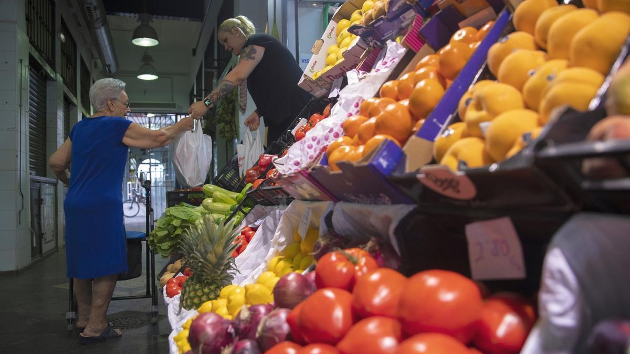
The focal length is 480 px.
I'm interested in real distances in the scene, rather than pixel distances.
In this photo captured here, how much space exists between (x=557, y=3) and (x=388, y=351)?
94 cm

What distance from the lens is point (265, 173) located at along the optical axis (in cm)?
323

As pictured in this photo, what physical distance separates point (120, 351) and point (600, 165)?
3577 millimetres

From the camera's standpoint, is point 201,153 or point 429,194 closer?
point 429,194

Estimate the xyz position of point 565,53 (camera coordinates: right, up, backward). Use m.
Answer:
(0.51, 0.25, -0.99)

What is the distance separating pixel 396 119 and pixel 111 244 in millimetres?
2886

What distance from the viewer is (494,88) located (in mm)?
1017

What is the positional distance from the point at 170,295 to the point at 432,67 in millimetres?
2194

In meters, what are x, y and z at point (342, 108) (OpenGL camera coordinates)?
(0.11, 0.29, -2.01)

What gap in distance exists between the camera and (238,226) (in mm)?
3271

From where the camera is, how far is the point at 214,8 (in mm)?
11031

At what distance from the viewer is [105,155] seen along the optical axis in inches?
139

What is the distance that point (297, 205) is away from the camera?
1970mm

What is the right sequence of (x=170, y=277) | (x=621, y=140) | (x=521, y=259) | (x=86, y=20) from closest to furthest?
1. (x=621, y=140)
2. (x=521, y=259)
3. (x=170, y=277)
4. (x=86, y=20)

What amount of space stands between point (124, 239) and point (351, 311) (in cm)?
310

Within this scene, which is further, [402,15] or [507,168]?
[402,15]

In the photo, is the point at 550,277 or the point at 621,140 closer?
the point at 621,140

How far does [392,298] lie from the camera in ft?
3.27

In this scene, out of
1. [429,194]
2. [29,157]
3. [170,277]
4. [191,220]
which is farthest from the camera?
[29,157]

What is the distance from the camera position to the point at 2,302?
5055 millimetres

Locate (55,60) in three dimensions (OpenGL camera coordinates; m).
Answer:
(-5.06, 2.27, -9.43)

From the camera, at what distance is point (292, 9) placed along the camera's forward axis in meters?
5.04

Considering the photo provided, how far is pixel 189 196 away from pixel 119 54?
45.8 feet
